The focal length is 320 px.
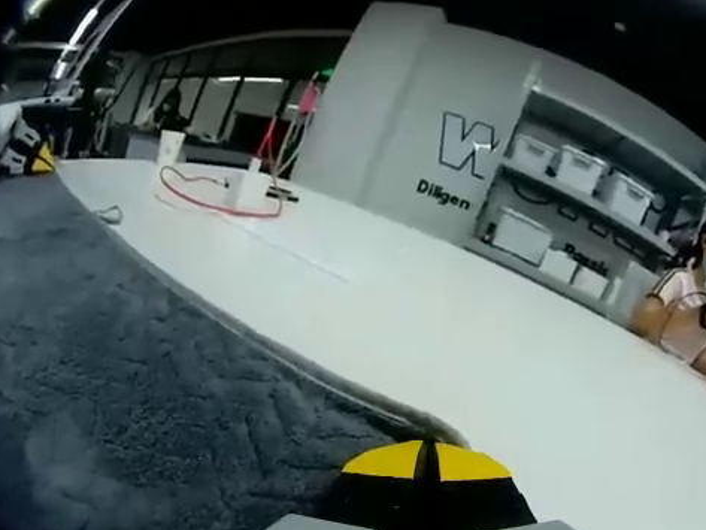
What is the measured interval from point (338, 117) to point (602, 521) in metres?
2.854

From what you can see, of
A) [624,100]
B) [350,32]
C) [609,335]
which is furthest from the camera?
[350,32]

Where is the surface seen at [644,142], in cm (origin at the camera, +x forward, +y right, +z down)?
(123.2, 173.0, -86.3)

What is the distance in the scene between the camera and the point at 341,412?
0.127 meters

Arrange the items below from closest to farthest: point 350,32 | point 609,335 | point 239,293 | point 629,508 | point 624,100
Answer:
point 629,508, point 239,293, point 609,335, point 624,100, point 350,32

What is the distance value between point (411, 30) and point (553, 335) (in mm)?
2876

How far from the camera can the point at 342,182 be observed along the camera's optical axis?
8.616 ft

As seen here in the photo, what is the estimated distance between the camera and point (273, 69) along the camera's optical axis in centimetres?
356.5

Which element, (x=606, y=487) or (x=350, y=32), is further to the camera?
(x=350, y=32)

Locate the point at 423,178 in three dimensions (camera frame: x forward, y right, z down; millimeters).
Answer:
(2486, 551, -719)

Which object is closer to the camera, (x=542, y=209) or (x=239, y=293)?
(x=239, y=293)

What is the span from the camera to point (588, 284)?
5.530 ft

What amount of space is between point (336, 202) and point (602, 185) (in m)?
1.726

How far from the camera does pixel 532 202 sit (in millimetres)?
2125

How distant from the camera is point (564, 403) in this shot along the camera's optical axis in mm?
176

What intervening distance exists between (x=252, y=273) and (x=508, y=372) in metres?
0.211

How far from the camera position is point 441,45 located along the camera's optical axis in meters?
2.239

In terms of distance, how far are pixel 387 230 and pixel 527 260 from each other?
160.4 centimetres

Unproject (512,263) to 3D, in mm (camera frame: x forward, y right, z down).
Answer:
(1835, 1011, -25)

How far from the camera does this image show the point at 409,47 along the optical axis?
2.242m

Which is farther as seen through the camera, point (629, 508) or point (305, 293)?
point (305, 293)

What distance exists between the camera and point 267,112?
3668mm

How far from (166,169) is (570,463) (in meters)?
0.814
